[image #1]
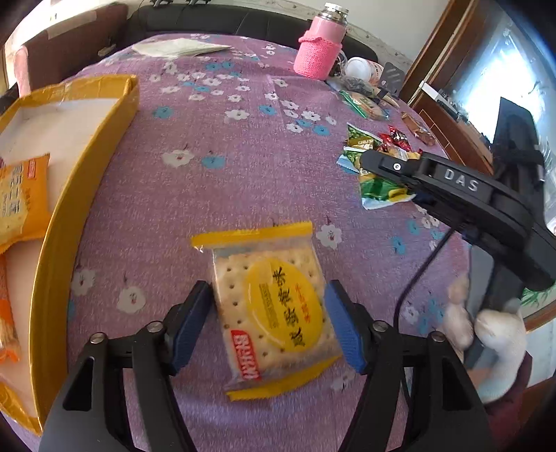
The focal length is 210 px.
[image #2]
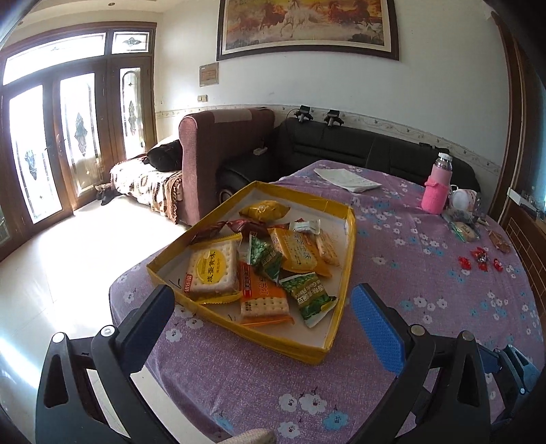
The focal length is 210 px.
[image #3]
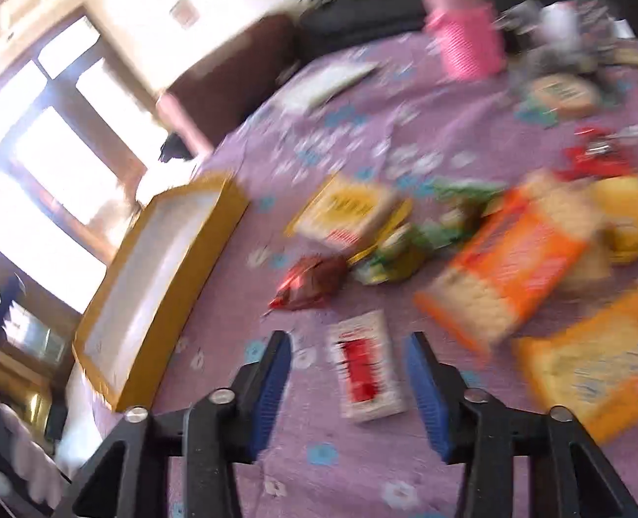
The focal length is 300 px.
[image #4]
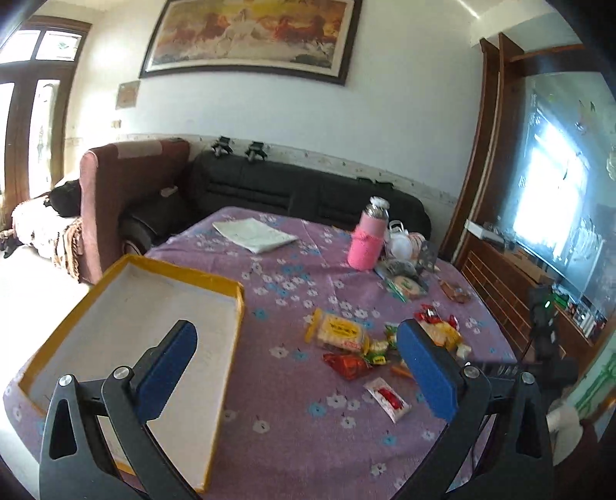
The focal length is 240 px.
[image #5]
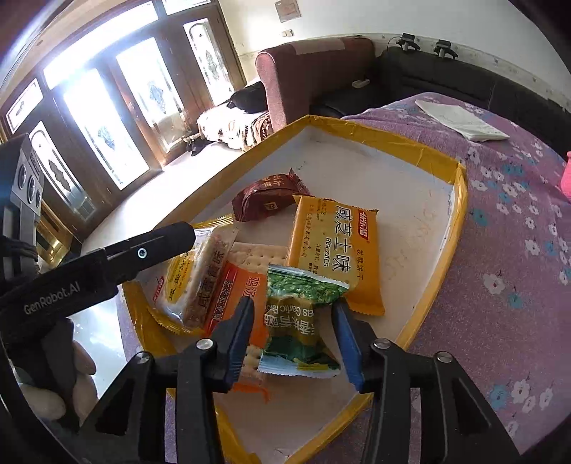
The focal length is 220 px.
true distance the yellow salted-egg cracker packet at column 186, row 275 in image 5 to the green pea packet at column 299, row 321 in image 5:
4 in
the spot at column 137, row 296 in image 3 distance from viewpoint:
15 in
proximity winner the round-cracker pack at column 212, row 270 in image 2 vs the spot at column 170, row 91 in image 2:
the round-cracker pack at column 212, row 270 in image 2
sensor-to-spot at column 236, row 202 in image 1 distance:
6 in
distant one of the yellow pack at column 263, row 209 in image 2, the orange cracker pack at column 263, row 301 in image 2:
the yellow pack
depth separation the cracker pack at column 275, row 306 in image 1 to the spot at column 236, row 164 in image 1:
3 in
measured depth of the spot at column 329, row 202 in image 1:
8 in
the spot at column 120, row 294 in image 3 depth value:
17 in
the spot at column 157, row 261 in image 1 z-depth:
5 in
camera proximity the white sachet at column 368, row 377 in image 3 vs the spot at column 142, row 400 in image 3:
the white sachet at column 368, row 377 in image 3
